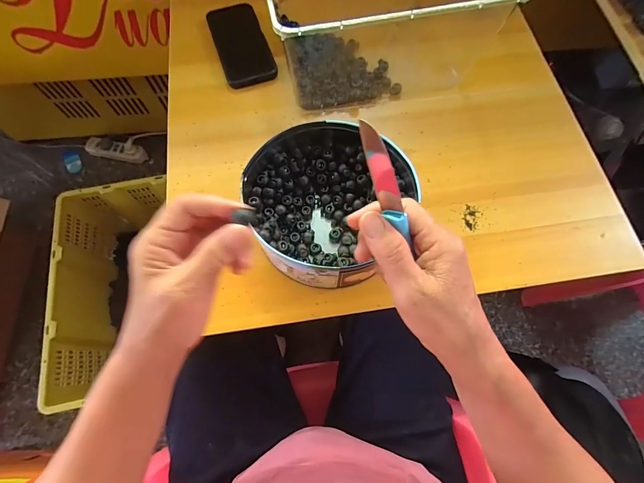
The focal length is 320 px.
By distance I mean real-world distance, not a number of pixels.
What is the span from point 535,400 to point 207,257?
0.254 m

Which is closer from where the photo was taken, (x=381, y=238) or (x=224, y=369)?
(x=381, y=238)

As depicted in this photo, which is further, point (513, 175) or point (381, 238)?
point (513, 175)

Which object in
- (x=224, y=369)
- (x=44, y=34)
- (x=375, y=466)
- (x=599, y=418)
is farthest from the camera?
(x=44, y=34)

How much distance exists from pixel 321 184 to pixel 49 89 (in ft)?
3.066

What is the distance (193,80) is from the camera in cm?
48.7

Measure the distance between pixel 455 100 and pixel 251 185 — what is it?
33.5 cm

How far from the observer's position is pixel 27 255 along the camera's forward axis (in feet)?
3.035

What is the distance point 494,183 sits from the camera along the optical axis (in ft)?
1.439

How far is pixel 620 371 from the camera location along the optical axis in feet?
2.774

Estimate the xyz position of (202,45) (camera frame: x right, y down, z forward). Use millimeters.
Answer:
(-190, -311, 511)

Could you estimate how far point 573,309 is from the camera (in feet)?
2.993

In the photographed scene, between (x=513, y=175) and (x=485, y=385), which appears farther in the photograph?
(x=513, y=175)

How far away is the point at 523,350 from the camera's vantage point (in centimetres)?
86.2

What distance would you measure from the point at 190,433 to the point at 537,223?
52.7 cm

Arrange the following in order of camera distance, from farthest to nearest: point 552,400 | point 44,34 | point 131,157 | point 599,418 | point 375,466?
1. point 131,157
2. point 44,34
3. point 552,400
4. point 599,418
5. point 375,466

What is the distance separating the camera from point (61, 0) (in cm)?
62.0

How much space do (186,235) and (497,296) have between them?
0.910m

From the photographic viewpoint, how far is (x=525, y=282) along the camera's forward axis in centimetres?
39.9

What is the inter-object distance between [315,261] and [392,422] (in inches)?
9.99

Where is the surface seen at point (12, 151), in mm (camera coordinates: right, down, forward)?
(-1012, -293, 1054)

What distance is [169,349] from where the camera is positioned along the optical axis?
0.240 metres

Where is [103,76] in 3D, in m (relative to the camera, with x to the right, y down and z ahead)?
(-0.562, -0.424, 0.829)
